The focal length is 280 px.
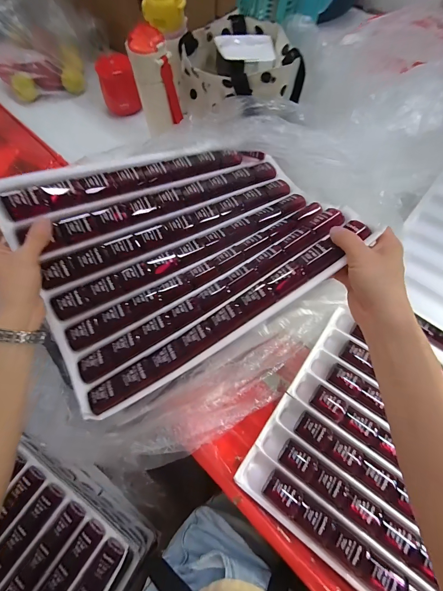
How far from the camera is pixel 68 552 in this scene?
0.41 meters

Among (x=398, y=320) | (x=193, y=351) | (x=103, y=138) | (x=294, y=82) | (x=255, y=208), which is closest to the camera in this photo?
(x=398, y=320)

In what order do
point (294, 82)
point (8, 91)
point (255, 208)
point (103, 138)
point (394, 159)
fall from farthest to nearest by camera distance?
point (8, 91), point (103, 138), point (294, 82), point (394, 159), point (255, 208)

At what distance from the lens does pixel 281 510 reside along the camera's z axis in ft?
1.10

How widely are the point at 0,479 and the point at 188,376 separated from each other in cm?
21.3

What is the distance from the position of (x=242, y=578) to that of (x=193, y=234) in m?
0.42

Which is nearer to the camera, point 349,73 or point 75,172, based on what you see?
point 75,172

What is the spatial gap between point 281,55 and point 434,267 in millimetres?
446

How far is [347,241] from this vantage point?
0.29 meters

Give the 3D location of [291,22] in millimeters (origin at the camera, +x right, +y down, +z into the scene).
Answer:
(114, -442, 456)

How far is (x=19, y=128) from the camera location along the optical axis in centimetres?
66.4

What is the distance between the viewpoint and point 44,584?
39.7 cm

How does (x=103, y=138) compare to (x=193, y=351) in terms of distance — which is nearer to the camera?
(x=193, y=351)

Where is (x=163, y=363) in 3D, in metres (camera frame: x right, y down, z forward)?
(-0.065, 0.076, 0.317)

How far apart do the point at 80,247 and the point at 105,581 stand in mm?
463

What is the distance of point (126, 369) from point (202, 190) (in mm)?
264

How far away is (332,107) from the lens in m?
0.57

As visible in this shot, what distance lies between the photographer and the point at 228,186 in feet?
1.37

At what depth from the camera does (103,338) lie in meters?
0.34

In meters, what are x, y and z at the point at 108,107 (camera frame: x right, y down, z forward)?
(-0.272, -0.454, 0.678)

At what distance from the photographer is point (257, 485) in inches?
13.86

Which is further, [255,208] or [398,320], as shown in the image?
[255,208]

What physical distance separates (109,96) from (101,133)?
8.5cm
